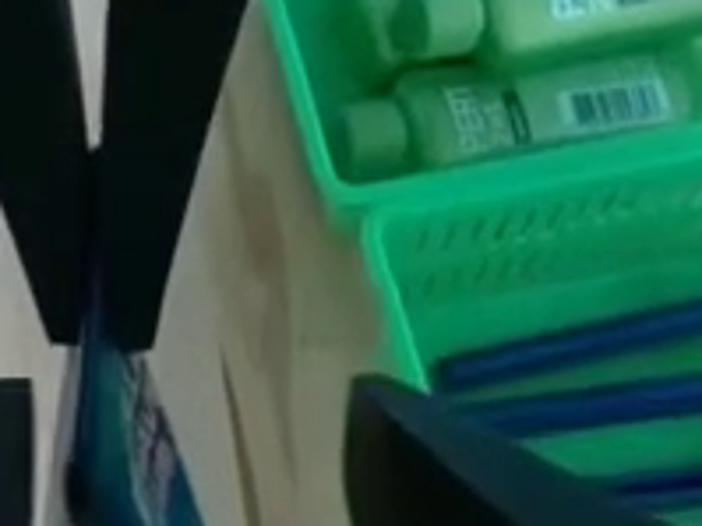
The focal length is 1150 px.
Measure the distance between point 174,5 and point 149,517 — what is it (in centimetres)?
4.6

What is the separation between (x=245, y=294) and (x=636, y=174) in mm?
107

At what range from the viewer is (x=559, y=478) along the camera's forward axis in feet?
0.29

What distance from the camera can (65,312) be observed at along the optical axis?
4.58 inches

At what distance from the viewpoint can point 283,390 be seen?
0.32 m

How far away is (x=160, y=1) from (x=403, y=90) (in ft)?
0.78

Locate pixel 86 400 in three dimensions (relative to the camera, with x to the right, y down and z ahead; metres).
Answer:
(-0.025, 0.013, 0.105)

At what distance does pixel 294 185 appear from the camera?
346 millimetres

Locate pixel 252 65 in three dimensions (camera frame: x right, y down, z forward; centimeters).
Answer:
(-3.1, -6.1, 35.7)

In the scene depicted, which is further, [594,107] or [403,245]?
[594,107]

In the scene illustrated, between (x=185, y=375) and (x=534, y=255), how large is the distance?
0.329 feet

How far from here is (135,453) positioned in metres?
0.10

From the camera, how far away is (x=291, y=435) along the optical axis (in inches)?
12.53

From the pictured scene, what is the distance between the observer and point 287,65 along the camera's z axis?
0.29m

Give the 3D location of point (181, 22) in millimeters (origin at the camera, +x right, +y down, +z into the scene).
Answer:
(-15, -21, 102)

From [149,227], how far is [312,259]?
226 millimetres

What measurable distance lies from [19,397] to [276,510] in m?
0.22

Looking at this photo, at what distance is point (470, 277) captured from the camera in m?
0.33

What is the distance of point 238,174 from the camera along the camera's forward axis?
0.34m
